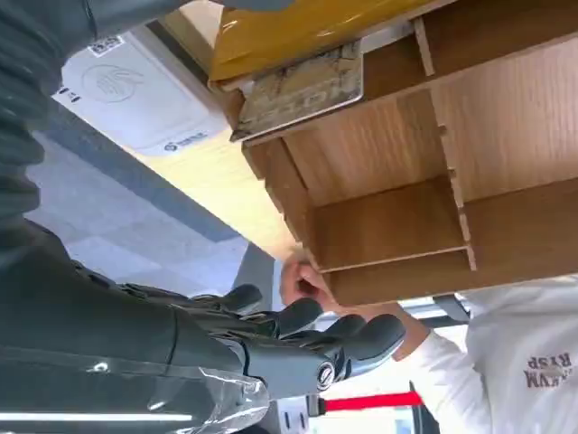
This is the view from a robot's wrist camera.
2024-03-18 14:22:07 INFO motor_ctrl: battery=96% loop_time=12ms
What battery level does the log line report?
96%

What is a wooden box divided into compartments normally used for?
It is normally used for storing and sorting small items so they stay separate.

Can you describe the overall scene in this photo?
A dark robotic hand with several fingers reaches in from the left, near a wooden box divided into compartments. A person in a white shirt has a hand at the edge of the box, and a white device sits on a pale wooden surface nearby. The view appears to be rotated or upside down.

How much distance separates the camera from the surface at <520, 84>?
around 21.2 centimetres

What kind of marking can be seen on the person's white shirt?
The white shirt has dark printed lettering on it, which appears upside down in the photo.

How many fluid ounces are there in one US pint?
There are 16 US fluid ounces in one US pint.

